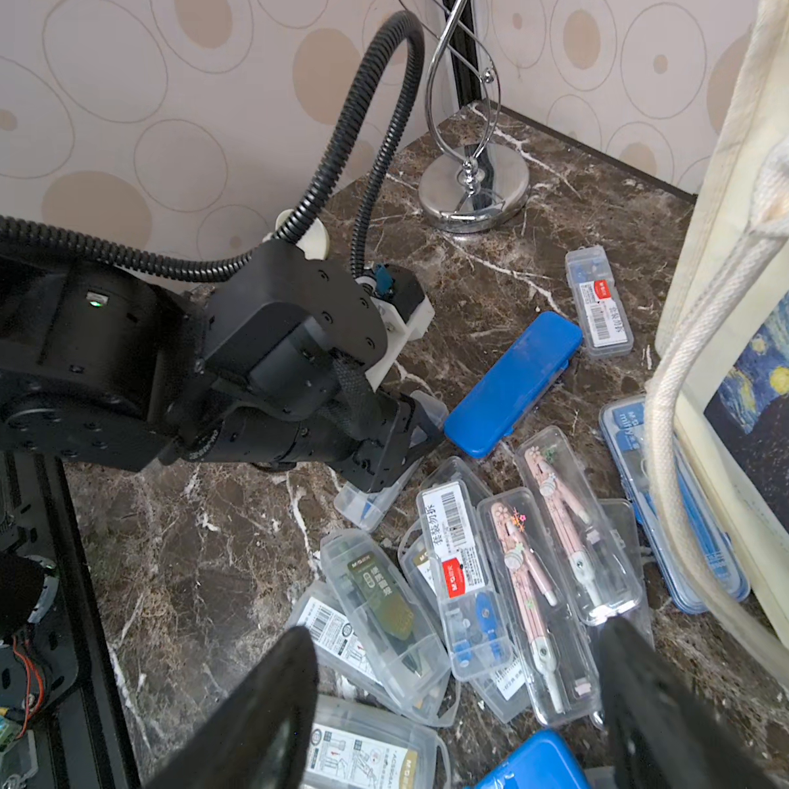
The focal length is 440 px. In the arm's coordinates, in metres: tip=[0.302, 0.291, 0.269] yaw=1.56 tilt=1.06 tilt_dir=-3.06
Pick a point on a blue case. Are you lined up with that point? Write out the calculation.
Blue case: pixel (485, 417)
Going straight down, the gripper lands at: (513, 689)
Error right in the picture ≈ -0.012 m
Error up in the picture ≈ 0.192 m
Picture right, in the arm's axes = (cos(yaw), sin(yaw)) = (cos(1.56), sin(1.56)) = (0.011, 1.000)
Picture up, in the arm's axes = (-sin(yaw), cos(yaw)) = (-1.000, 0.011)
Move = error right * picture right + error up * picture up = -0.012 * (0.011, 1.000) + 0.192 * (-1.000, 0.011) = (-0.192, -0.010) m
New position = tip + move = (0.302, 0.291) + (-0.192, -0.010) = (0.110, 0.281) m
Length of the move = sqrt((-0.192)^2 + (-0.010)^2) = 0.192 m
Lined up (within 0.02 m)? 0.192 >= 0.02, so no
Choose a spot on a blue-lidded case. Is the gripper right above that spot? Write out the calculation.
Blue-lidded case: pixel (621, 415)
Going straight down, the gripper lands at: (513, 689)
Error right in the picture ≈ 0.104 m
Error up in the picture ≈ 0.184 m
Picture right, in the arm's axes = (cos(yaw), sin(yaw)) = (cos(1.56), sin(1.56)) = (0.011, 1.000)
Picture up, in the arm's axes = (-sin(yaw), cos(yaw)) = (-1.000, 0.011)
Move = error right * picture right + error up * picture up = 0.104 * (0.011, 1.000) + 0.184 * (-1.000, 0.011) = (-0.183, 0.106) m
New position = tip + move = (0.302, 0.291) + (-0.183, 0.106) = (0.119, 0.397) m
Length of the move = sqrt((-0.183)^2 + 0.106^2) = 0.211 m
Lined up (within 0.02 m)? 0.211 >= 0.02, so no
